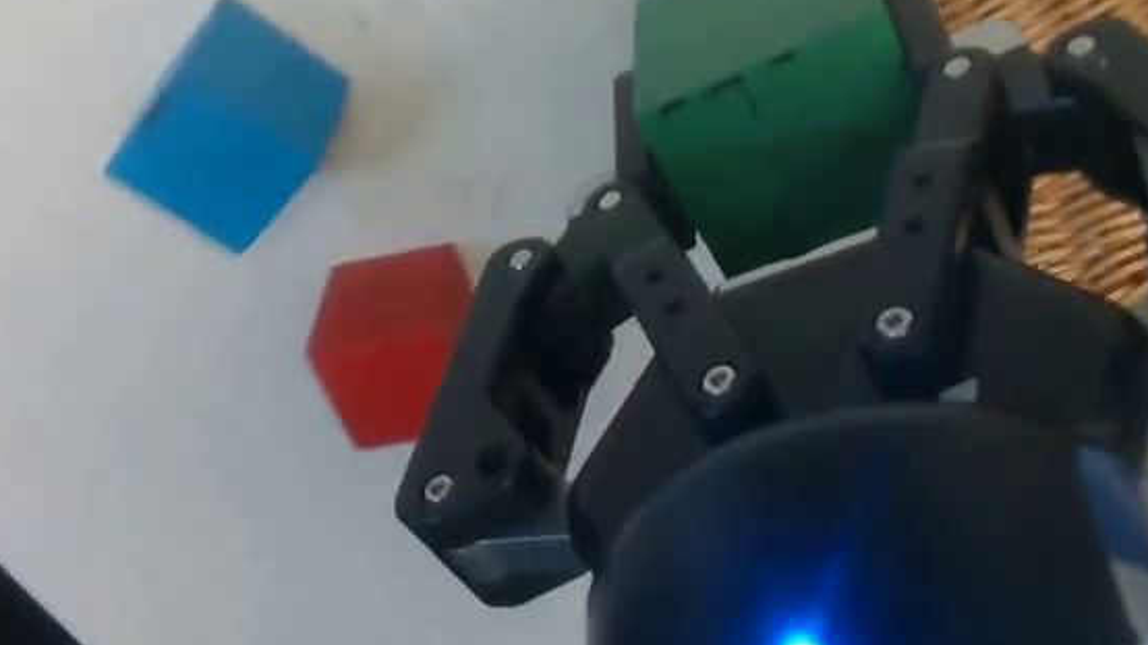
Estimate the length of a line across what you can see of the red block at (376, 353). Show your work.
Actual size ≈ 6.8 cm
Opposite edges: (347, 431), (414, 252)
Size in pixels = √((414 − 347)² + (431 − 252)²) = 191 px
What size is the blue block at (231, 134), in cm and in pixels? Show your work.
Actual size ≈ 6.6 cm
Opposite edges: (179, 214), (294, 41)
Size in pixels = √((294 − 179)² + (214 − 41)²) = 208 px
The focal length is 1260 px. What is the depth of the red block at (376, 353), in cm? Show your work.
Distance = focal length × actual size / size in pixels = 1260 × 6.8 / 191 = 44.9 cm
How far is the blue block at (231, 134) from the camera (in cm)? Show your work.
Distance = focal length × actual size / size in pixels = 1260 × 6.6 / 208 = 40.0 cm
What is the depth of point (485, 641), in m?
0.61
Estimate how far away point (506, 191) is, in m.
0.45
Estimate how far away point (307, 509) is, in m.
0.56
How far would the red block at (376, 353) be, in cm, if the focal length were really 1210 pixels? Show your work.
Distance = focal length × actual size / size in pixels = 1210 × 6.8 / 191 = 43.1 cm
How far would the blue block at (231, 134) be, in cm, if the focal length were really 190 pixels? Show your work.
Distance = focal length × actual size / size in pixels = 190 × 6.6 / 208 = 6.0 cm
